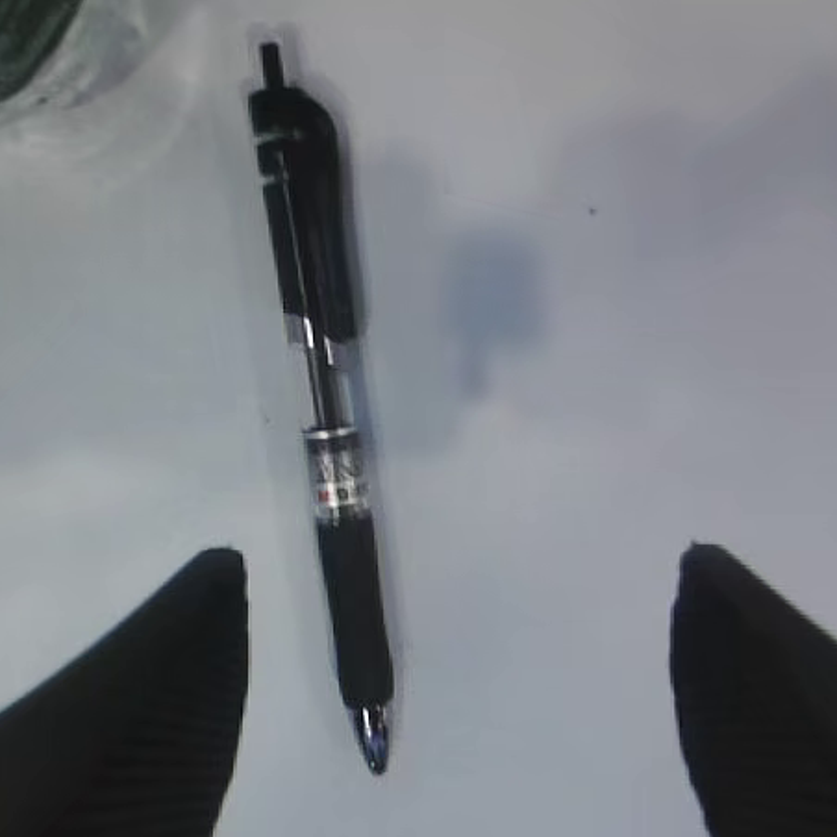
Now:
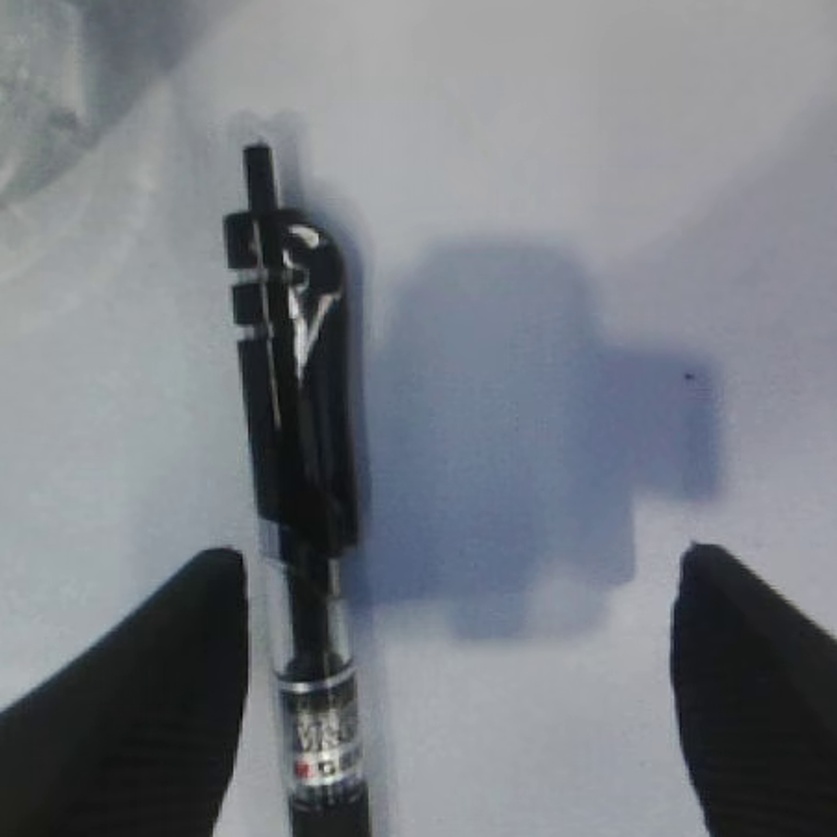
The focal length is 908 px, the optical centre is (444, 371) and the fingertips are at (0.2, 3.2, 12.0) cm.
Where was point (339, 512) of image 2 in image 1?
[342, 312]
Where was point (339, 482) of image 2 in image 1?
[341, 292]
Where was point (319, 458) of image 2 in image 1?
[325, 273]
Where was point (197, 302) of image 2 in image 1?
[230, 164]
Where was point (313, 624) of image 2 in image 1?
[327, 387]
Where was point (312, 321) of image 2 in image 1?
[315, 168]
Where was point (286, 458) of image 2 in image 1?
[302, 267]
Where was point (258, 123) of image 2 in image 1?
[268, 30]
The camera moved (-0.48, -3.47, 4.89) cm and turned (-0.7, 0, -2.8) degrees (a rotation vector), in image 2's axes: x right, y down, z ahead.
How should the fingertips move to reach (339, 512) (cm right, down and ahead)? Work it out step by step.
Same point in image 1: (342, 312)
Lens distortion: small
With the camera's turn undone = (342, 312) rotated by (0.7, 0, 2.8) degrees = (345, 296)
Disparity in y = 296 − 512 = -216 px
Pixels from centre = 296 − 371 = -75 px
Depth = (focal length × move down − pixels from centre × move ahead) ÷ disparity = (908 × (-3.47) − (-75) × 4.89) ÷ (-216) = (-3150.76 − (-366.75)) ÷ (-216) = -2784.01 ÷ (-216) = 12.9 cm
Right of the camera = (x − centre x) × depth ÷ focal length = (339 − 444) × 12.9 ÷ 908 = -1.5 cm
Down from the camera = (y − centre y) × depth ÷ focal length = (512 − 371) × 12.9 ÷ 908 = 2.0 cm
From the fingertips = (right, down, depth) − fingertips = (-1.5, 2.0, 12.9) − (0.2, 3.2, 12.0) = (-1.7, -1.2, 0.9) cm
Between the fingers? maybe
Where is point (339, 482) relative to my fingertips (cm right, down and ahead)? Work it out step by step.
Same point in image 1: (341, 292)
Lens distortion: small
With the camera's turn undone = (341, 292) rotated by (0.7, 0, 2.8) degrees = (345, 276)
Disparity in y = 276 − 482 = -206 px
Pixels from centre = 276 − 371 = -95 px
Depth = (focal length × move down − pixels from centre × move ahead) ÷ disparity = (908 × (-3.47) − (-95) × 4.89) ÷ (-206) = (-3150.76 − (-464.55)) ÷ (-206) = -2686.21 ÷ (-206) = 13.0 cm
Right of the camera = (x − centre x) × depth ÷ focal length = (339 − 444) × 13.0 ÷ 908 = -1.5 cm
Down from the camera = (y − centre y) × depth ÷ focal length = (482 − 371) × 13.0 ÷ 908 = 1.6 cm
From the fingertips = (right, down, depth) − fingertips = (-1.5, 1.6, 13.0) − (0.2, 3.2, 12.0) = (-1.7, -1.6, 1.0) cm
Between the fingers? maybe
